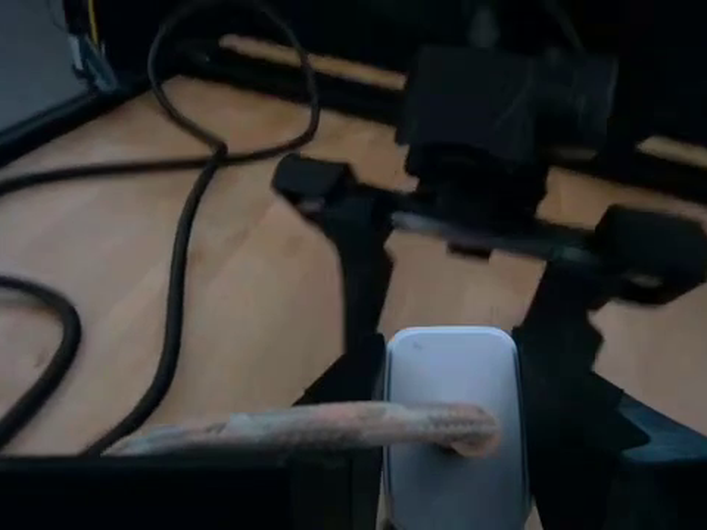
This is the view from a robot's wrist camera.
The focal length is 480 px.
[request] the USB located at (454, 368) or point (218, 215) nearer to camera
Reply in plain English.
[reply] Should be the USB located at (454, 368).
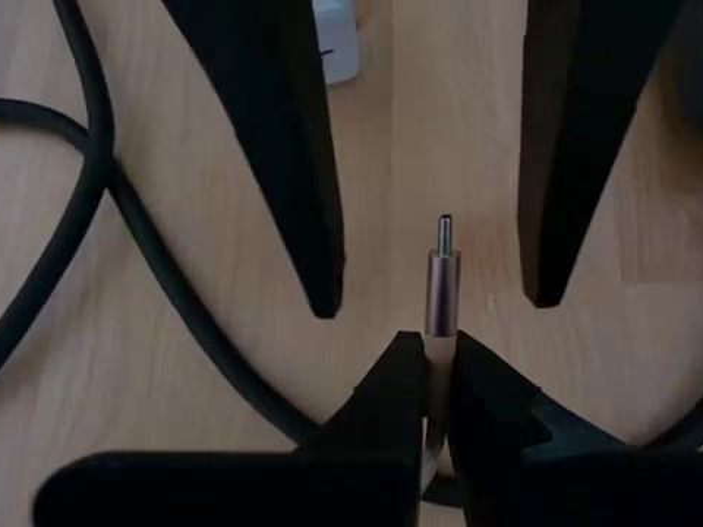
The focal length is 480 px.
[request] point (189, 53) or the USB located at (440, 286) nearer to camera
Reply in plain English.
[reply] Should be the USB located at (440, 286).
